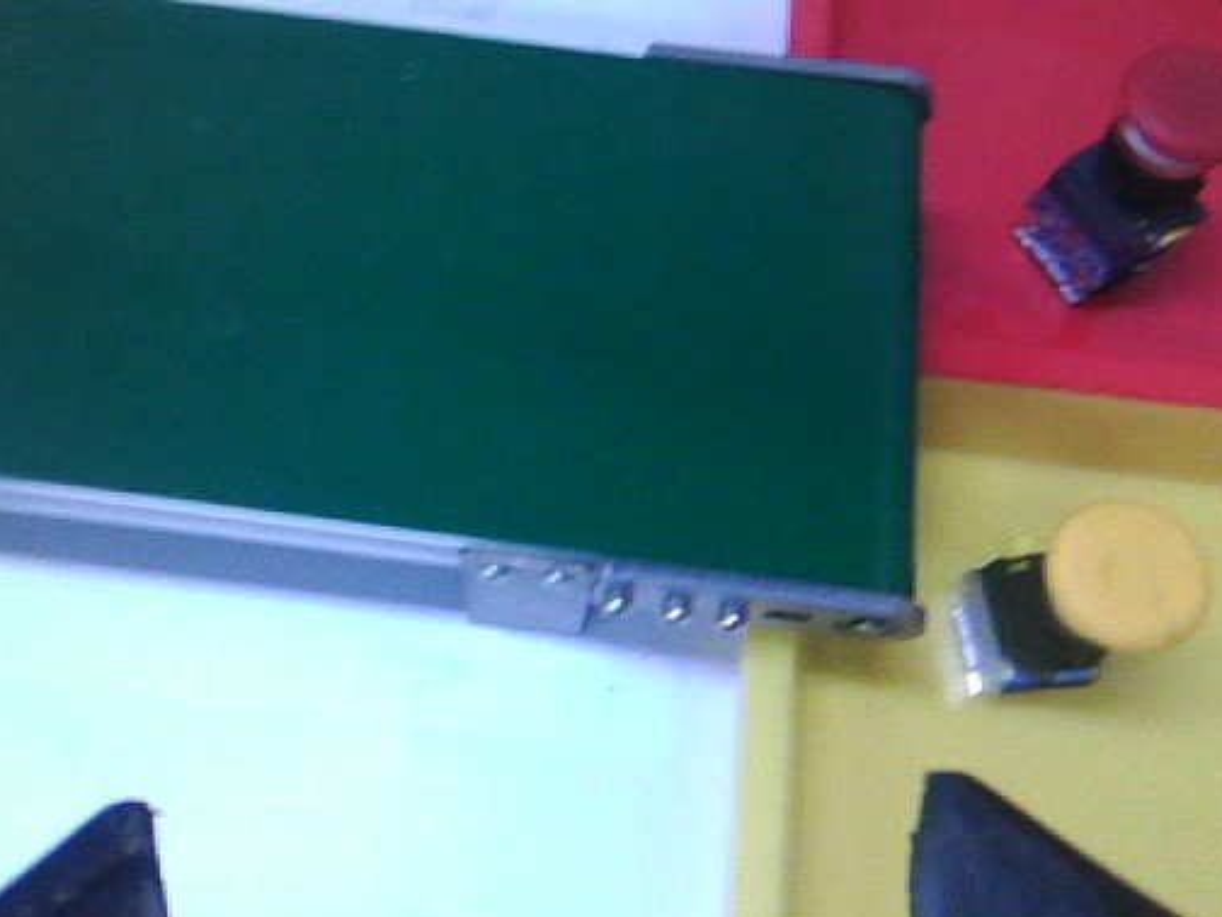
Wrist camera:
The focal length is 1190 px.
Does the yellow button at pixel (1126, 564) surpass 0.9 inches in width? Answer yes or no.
yes
